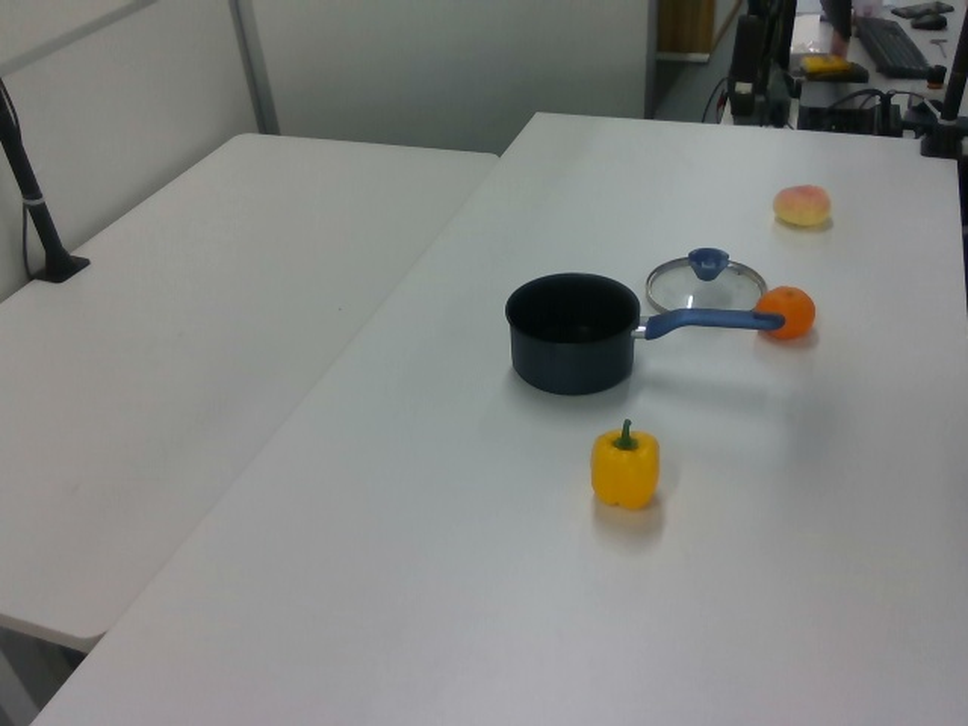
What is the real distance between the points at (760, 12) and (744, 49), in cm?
4.4
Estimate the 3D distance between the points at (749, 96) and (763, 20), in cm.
7.9
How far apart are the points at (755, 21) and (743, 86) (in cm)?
6.8
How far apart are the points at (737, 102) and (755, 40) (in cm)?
6.9
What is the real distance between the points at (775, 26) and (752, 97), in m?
0.073
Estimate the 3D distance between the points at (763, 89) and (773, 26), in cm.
10.5
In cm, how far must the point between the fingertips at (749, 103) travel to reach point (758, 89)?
4.4
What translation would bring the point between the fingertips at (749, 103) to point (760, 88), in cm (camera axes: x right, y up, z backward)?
2.0, 2.5, -2.9
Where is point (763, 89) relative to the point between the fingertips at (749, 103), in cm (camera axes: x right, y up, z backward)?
2.4, 2.4, -2.9
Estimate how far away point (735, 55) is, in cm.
93.2
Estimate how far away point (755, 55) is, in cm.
92.4
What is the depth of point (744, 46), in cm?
92.5
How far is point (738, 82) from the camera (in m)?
0.957
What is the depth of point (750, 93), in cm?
96.6
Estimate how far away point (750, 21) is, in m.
0.915
